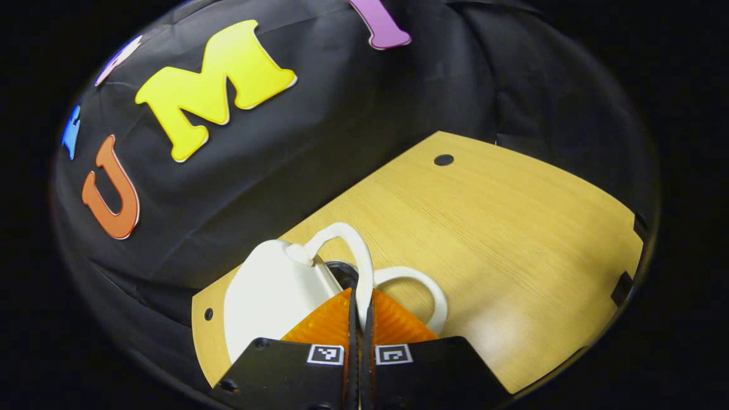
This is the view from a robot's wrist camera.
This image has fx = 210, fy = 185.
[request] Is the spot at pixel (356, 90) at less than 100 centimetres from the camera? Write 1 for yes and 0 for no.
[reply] 1
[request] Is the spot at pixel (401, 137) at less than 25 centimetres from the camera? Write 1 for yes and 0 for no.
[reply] 0
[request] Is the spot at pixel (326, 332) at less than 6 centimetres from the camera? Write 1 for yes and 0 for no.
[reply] 0
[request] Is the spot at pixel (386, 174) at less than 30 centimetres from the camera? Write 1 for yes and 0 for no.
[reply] 0
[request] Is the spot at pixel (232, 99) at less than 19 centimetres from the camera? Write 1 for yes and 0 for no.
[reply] 0
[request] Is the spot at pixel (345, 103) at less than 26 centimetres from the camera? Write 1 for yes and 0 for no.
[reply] 0
